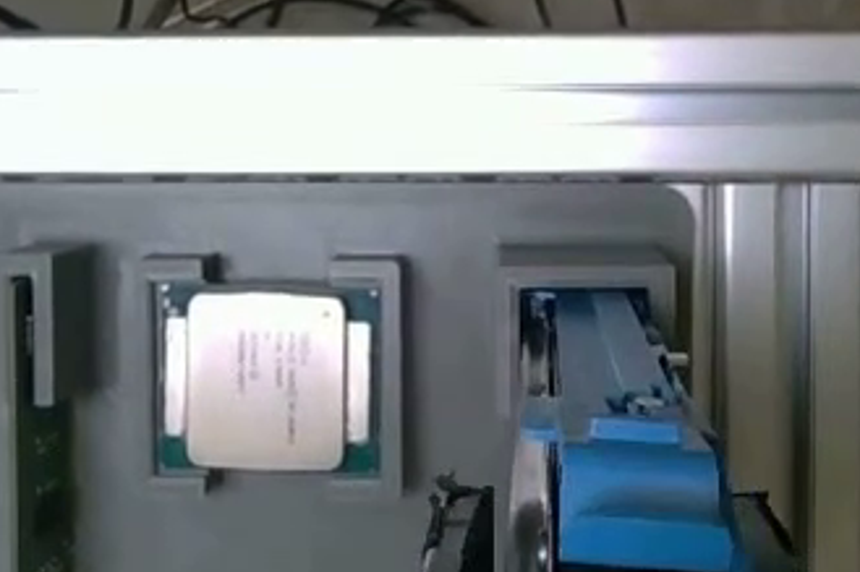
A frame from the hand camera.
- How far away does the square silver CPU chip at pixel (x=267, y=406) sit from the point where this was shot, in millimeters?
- 241 mm
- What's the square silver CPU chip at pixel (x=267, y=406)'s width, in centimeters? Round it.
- 4 cm
